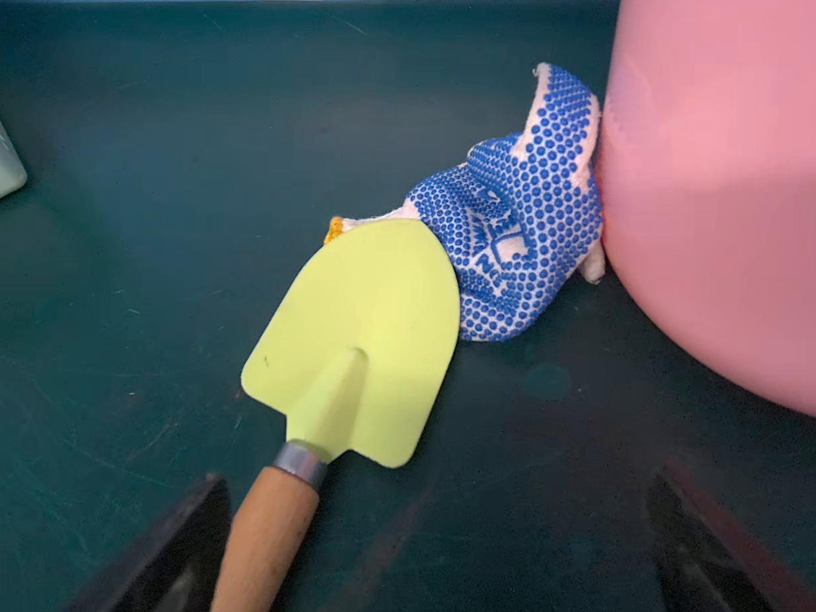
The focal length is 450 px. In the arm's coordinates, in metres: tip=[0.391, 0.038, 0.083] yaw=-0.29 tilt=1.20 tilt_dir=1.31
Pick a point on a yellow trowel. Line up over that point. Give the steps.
Yellow trowel: pixel (349, 358)
Going straight down, the gripper lands at: (447, 571)
Gap right in the image ≈ -0.036 m
Gap up in the image ≈ 0.066 m
Image right, in the arm's axes = (cos(yaw), sin(yaw)) = (cos(-0.29), sin(-0.29)) = (0.958, -0.286)
Image up, in the arm's axes = (-sin(yaw), cos(yaw)) = (0.286, 0.958)
Move = gap right * image right + gap up * image up = -0.036 * (0.958, -0.286) + 0.066 * (0.286, 0.958) = (-0.016, 0.074) m
Target = tip + move = (0.391, 0.038) + (-0.016, 0.074) = (0.375, 0.112) m
Distance to move = sqrt((-0.016)^2 + 0.074^2) = 0.076 m
Lined up before the move (within 0.02 m)? 0.076 >= 0.02, so no
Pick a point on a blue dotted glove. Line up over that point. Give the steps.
Blue dotted glove: pixel (509, 211)
Going straight down, the gripper lands at: (447, 571)
Gap right in the image ≈ 0.033 m
Gap up in the image ≈ 0.120 m
Image right, in the arm's axes = (cos(yaw), sin(yaw)) = (cos(-0.29), sin(-0.29)) = (0.958, -0.286)
Image up, in the arm's axes = (-sin(yaw), cos(yaw)) = (0.286, 0.958)
Move = gap right * image right + gap up * image up = 0.033 * (0.958, -0.286) + 0.120 * (0.286, 0.958) = (0.066, 0.106) m
Target = tip + move = (0.391, 0.038) + (0.066, 0.106) = (0.457, 0.144) m
Distance to move = sqrt(0.066^2 + 0.106^2) = 0.125 m
Lined up before the move (within 0.02 m)? 0.125 >= 0.02, so no
